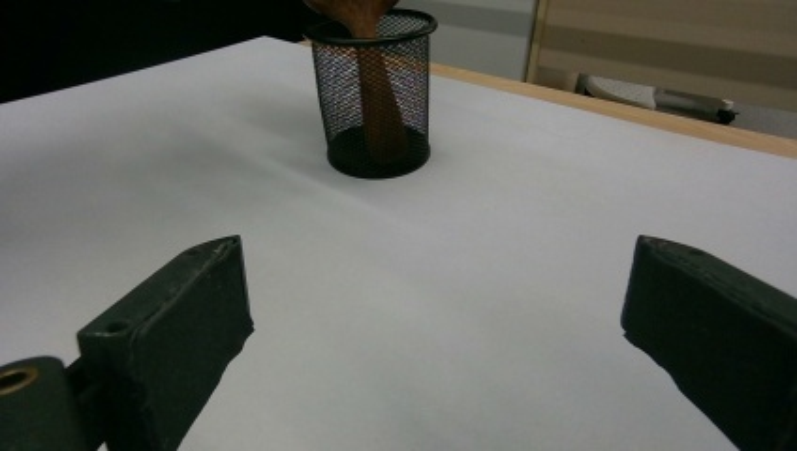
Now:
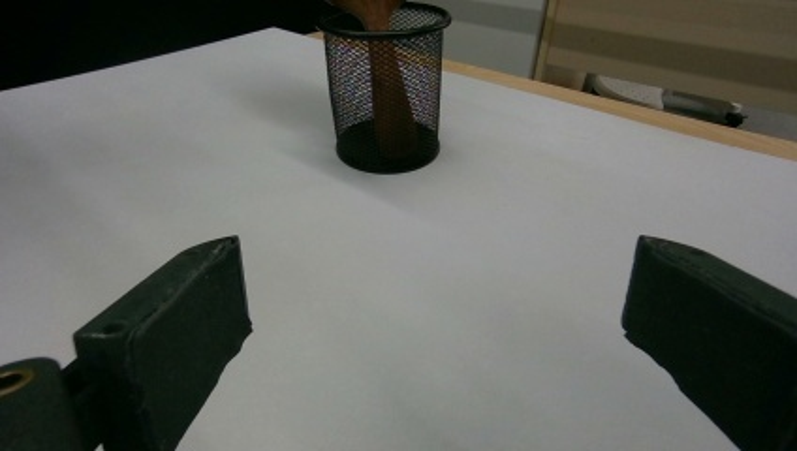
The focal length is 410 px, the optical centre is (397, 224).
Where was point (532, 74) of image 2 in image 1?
[524, 76]
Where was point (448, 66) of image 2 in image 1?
[437, 70]
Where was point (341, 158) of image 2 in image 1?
[331, 164]
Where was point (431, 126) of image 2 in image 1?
[421, 130]
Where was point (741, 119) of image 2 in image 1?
[733, 115]
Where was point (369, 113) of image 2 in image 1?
[358, 119]
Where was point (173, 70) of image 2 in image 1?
[165, 81]
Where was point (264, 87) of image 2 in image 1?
[255, 96]
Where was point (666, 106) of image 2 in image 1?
[658, 104]
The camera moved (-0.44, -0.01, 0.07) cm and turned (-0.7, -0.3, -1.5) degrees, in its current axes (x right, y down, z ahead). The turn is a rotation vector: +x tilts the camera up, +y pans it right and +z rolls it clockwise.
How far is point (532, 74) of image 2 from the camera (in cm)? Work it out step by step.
Match in image 1: (524, 76)
Lens distortion: small
Without the rotation = (524, 76) rotated by (0.7, 0.3, 1.5) degrees = (531, 73)
Shift in x = 531 - 532 = -1 px, too small to triangulate
Estimated depth ≈ 144.6 cm
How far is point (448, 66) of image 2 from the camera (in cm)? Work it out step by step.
Match in image 1: (437, 70)
Lens distortion: small
Without the rotation = (437, 70) rotated by (0.7, 0.3, 1.5) degrees = (443, 65)
Shift in x = 443 - 448 = -5 px, too small to triangulate
Estimated depth ≈ 53.1 cm
